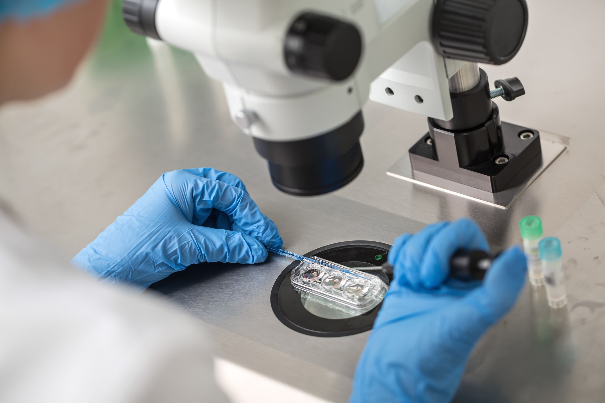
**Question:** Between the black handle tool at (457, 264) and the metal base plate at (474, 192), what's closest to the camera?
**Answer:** black handle tool

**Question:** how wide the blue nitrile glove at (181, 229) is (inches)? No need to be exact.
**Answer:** 3

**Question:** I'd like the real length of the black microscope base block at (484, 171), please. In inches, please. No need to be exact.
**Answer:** 5

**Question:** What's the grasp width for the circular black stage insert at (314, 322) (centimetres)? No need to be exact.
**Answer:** 11

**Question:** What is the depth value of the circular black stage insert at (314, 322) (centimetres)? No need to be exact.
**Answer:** 78

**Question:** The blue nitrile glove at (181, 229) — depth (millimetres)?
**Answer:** 853

